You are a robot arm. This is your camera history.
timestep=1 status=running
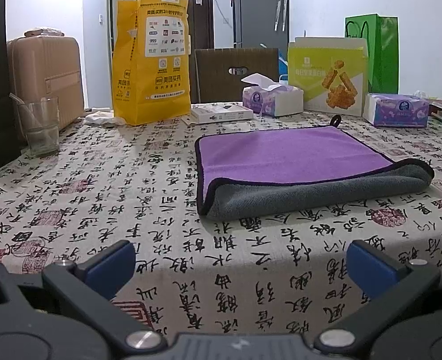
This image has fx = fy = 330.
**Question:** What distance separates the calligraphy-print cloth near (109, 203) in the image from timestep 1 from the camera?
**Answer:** Around 14.9 in.

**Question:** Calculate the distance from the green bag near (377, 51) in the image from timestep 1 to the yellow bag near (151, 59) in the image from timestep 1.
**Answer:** Around 22.4 in.

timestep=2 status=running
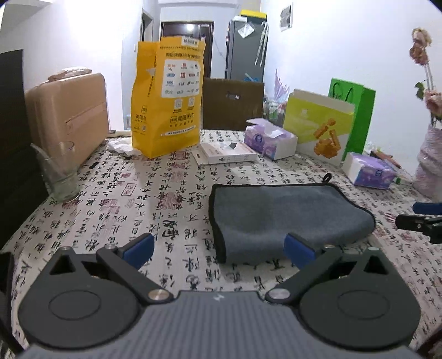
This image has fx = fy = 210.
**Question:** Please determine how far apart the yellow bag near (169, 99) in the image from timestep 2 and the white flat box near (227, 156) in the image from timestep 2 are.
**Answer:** Around 7.7 in.

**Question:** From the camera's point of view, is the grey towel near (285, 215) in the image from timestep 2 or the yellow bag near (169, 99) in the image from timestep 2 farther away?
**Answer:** The yellow bag.

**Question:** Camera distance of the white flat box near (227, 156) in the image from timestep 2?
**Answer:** Around 19.8 in.

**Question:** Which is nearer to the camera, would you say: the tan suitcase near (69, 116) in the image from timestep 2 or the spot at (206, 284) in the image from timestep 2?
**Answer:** The spot at (206, 284) in the image from timestep 2.

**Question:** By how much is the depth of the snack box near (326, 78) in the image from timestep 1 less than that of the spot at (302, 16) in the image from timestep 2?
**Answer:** 22.7 in.

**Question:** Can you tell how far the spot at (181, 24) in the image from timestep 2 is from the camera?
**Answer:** Around 138.2 in.

